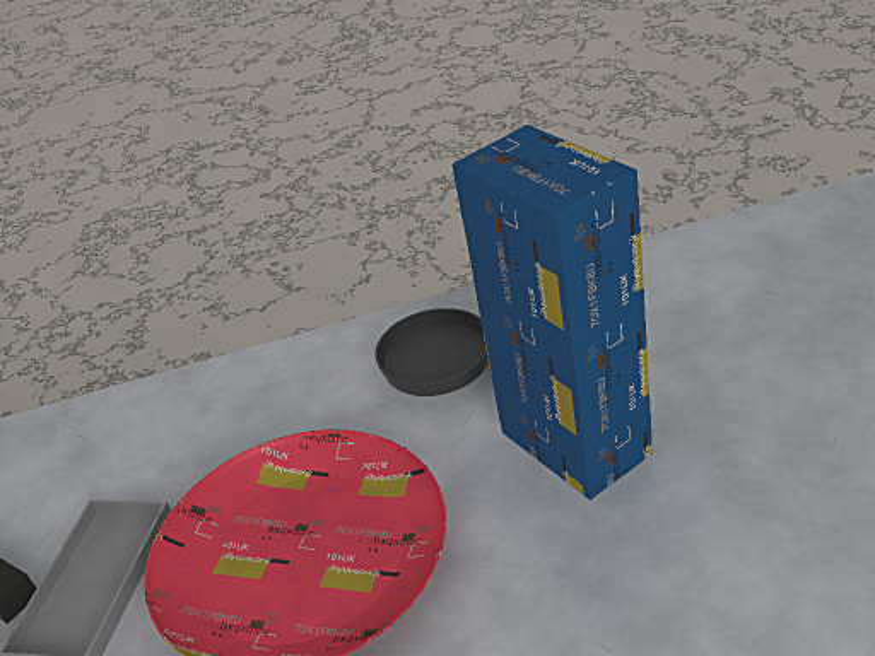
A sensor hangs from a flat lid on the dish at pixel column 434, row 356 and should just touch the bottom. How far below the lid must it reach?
12 mm.
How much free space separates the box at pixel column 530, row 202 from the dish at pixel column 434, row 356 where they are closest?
58 mm.
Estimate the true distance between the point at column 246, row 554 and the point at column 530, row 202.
316 mm.
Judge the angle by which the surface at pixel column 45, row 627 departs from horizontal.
0 deg.
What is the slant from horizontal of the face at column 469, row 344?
0 deg.
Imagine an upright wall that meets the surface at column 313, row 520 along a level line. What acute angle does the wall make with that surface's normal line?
0 deg.
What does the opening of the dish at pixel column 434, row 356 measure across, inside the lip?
91 mm.
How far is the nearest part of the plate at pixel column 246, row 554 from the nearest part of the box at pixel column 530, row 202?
67 mm.
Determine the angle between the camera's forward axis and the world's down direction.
53 deg.
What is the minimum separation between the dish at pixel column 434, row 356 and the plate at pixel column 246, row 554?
60 mm.
